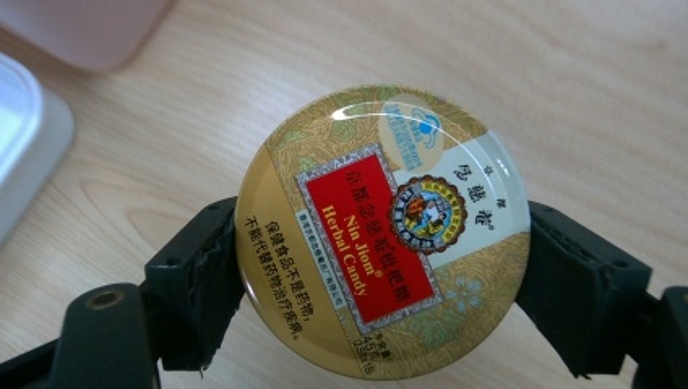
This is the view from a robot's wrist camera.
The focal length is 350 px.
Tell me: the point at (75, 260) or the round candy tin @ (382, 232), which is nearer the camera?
round candy tin @ (382, 232)

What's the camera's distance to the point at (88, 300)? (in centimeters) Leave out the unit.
6.1

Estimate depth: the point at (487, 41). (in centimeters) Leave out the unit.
19.3

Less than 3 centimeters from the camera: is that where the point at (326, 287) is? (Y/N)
N

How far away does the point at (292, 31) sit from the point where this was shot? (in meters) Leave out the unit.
0.192

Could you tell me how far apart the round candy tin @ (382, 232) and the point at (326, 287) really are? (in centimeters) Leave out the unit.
1.7

